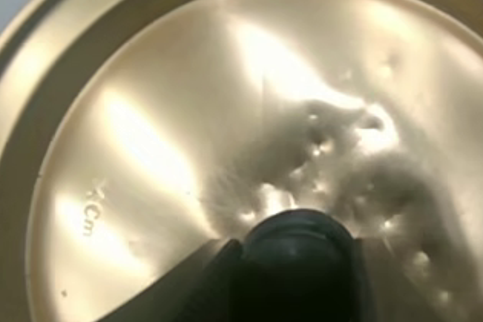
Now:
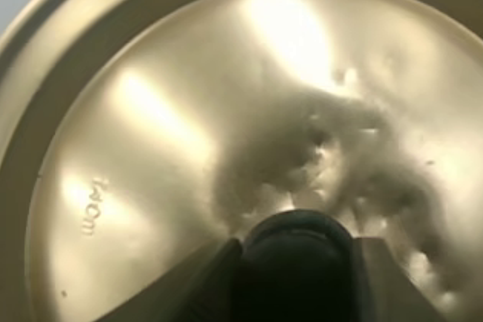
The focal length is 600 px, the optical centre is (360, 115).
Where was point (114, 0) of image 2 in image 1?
moved
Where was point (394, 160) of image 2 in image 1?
moved
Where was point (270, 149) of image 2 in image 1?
moved
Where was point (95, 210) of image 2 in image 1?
moved
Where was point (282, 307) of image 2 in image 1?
moved
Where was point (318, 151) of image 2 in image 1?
moved
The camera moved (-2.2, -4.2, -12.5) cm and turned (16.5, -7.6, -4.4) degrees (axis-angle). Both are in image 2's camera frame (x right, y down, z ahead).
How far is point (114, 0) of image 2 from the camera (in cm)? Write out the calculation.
Match in image 1: it moved, so can't triangulate
Depth by eye: about 14.5 cm
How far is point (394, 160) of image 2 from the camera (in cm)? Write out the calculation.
Match in image 1: it moved, so can't triangulate
Depth by eye: about 14.5 cm
